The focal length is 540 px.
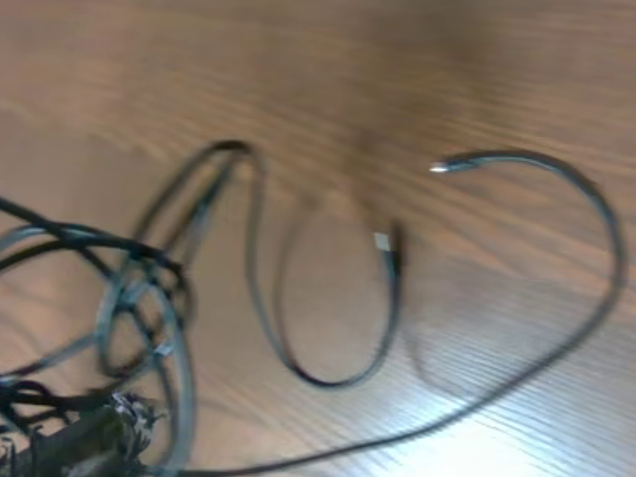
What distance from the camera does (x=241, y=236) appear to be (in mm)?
479

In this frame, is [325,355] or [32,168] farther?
[32,168]

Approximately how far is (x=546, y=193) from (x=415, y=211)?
0.092 meters

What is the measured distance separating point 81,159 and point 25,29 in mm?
216

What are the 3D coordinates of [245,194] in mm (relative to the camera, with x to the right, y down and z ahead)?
(-61, -37, 482)

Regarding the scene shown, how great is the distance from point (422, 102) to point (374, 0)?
9.7cm

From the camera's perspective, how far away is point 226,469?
0.466 metres

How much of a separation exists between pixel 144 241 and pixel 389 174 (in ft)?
0.891

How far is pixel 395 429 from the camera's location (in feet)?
1.242

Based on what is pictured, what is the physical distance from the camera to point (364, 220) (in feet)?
1.343

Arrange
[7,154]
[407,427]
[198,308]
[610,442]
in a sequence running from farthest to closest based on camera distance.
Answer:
1. [7,154]
2. [198,308]
3. [407,427]
4. [610,442]

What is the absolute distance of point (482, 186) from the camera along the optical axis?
35.8 cm

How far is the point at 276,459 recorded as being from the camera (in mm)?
436

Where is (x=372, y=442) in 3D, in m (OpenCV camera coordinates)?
(0.040, 0.148, 0.388)

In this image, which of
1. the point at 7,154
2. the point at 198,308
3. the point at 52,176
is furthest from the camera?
the point at 7,154

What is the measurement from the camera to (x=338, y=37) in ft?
1.438

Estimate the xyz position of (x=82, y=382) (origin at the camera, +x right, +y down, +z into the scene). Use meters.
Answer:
(-0.242, 0.150, 0.590)

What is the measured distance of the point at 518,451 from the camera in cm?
32.8

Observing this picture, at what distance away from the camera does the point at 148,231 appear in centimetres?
55.1

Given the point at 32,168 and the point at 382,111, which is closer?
the point at 382,111

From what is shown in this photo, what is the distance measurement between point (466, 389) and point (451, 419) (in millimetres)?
24

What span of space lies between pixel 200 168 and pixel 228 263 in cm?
9.6
